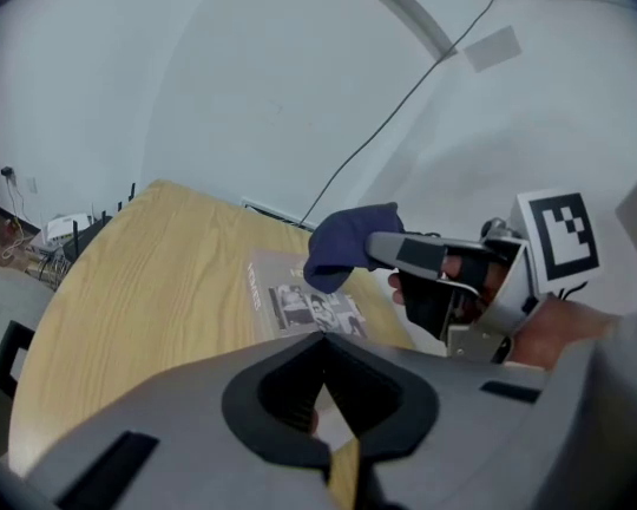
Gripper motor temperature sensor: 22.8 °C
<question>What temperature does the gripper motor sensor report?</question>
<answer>The gripper motor sensor reports 22.8 °C.</answer>
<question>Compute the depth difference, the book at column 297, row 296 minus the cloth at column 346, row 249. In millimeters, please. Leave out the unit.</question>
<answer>68</answer>
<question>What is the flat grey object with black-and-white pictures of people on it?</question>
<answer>It is a book.</answer>
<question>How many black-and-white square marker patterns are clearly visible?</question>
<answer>One.</answer>
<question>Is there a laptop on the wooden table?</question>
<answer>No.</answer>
